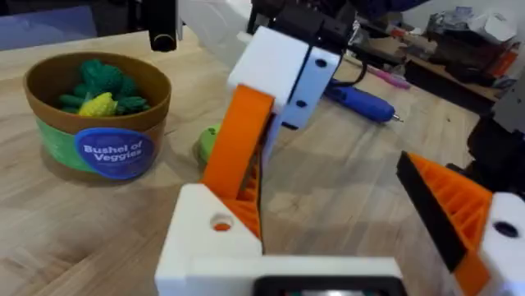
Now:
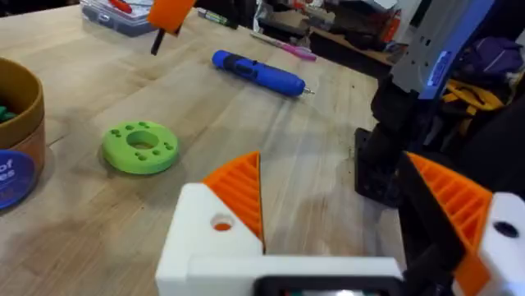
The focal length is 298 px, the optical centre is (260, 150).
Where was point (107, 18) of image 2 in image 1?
hidden
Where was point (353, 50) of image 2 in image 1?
[453, 82]
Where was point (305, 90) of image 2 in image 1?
[394, 117]
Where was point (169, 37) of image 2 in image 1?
hidden
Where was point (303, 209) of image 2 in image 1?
[375, 234]
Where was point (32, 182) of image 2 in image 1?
[149, 162]
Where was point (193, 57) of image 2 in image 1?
hidden
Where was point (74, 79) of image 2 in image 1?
[186, 84]
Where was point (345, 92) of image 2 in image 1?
[439, 124]
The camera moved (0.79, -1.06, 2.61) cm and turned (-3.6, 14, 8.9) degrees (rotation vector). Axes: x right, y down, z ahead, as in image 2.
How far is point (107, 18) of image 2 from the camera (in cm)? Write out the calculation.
Same point in image 1: hidden, so can't triangulate
Depth by eye ≈ 63.3 cm
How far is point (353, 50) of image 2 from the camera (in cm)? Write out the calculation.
Same point in image 1: (453, 82)
Lens distortion: small
With the camera's turn undone = (453, 82) rotated by (3.6, -14, -8.9) degrees = (352, 49)
Parallax in x = 352 - 353 = -1 px, too small to triangulate
Depth by eye ≈ 190.5 cm
